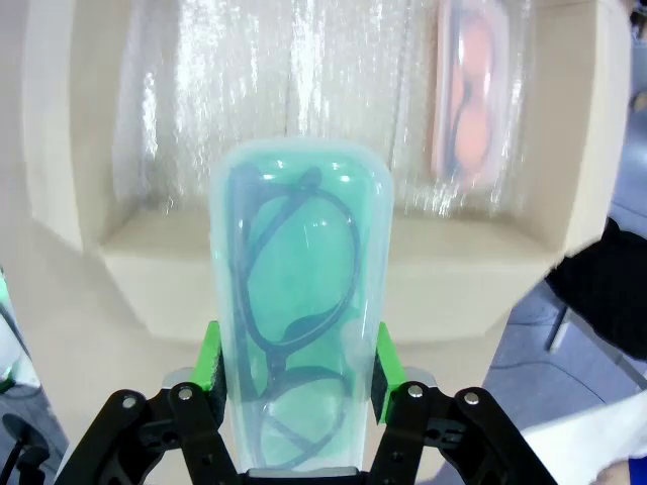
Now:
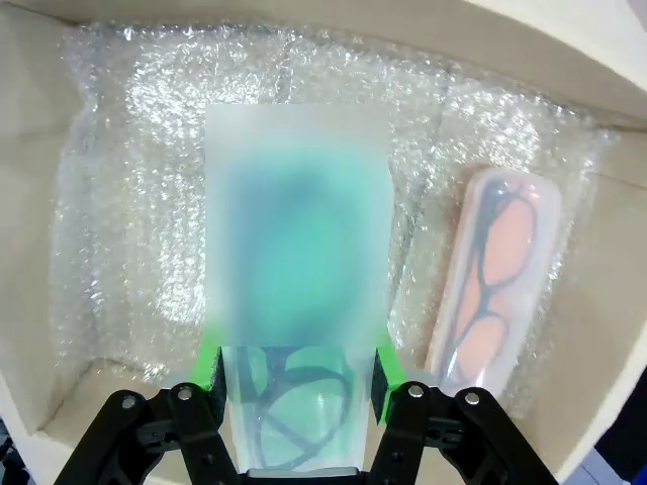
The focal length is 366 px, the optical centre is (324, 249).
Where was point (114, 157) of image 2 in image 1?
[169, 12]
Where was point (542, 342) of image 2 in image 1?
[526, 134]
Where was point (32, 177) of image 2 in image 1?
[111, 16]
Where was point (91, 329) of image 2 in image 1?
[142, 166]
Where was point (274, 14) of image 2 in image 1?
out of view
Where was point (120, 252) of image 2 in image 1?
[173, 87]
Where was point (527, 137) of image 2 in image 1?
out of view
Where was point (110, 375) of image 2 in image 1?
[159, 212]
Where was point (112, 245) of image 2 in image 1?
[166, 82]
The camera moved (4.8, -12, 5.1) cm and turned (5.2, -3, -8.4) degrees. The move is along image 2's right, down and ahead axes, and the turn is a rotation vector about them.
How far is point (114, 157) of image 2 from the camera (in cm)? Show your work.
In image 1: (169, 12)
Lens distortion: too large to triangulate
Estimated depth ≈ 19.6 cm
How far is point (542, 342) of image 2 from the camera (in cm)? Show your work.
In image 1: (526, 134)
Lens distortion: too large to triangulate
Estimated depth ≈ 23.6 cm
